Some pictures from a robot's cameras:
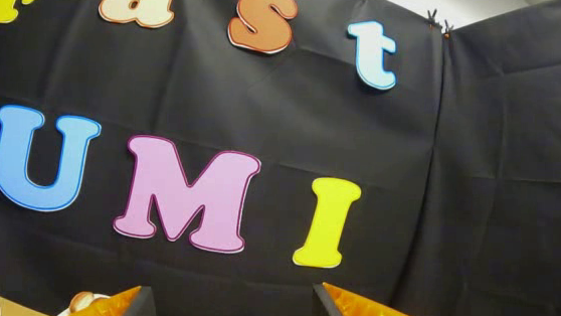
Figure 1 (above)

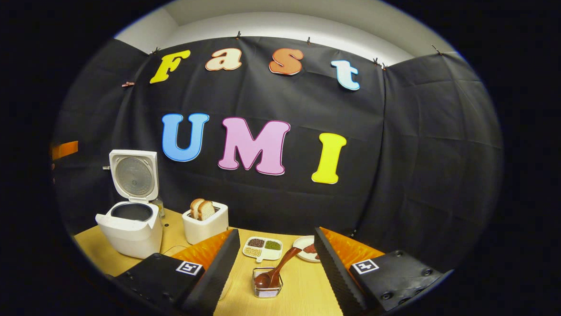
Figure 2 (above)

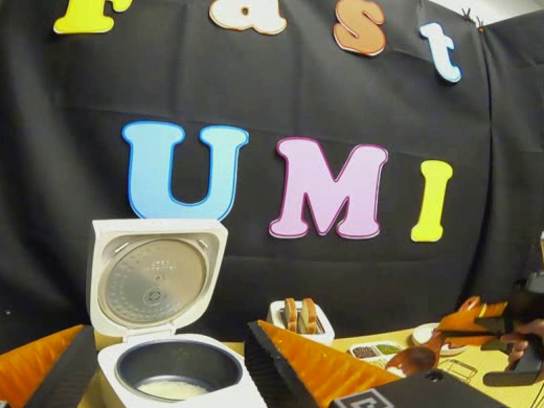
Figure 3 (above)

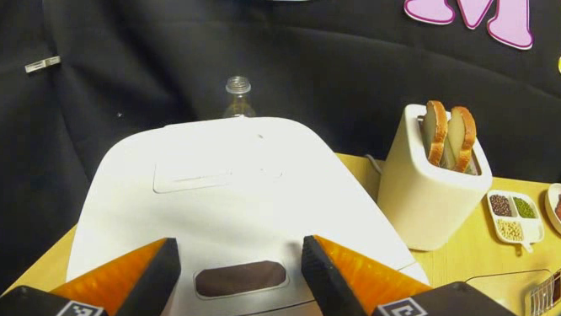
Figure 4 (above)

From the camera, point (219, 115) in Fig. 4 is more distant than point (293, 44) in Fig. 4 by 13.6 centimeters.
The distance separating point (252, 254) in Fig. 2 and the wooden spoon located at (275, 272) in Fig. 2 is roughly 21.3 centimeters.
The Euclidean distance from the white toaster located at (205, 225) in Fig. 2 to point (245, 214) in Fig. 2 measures 35.7 centimeters.
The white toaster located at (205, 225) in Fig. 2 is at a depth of 44.8 centimeters.
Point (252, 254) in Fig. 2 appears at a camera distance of 47.5 centimeters.
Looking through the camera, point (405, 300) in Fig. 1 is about 91.2 centimeters away.
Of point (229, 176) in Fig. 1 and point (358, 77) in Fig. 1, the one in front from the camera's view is point (229, 176) in Fig. 1.
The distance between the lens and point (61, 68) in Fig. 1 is 74.2 centimeters.
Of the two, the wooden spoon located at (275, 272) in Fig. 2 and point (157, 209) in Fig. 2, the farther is point (157, 209) in Fig. 2.
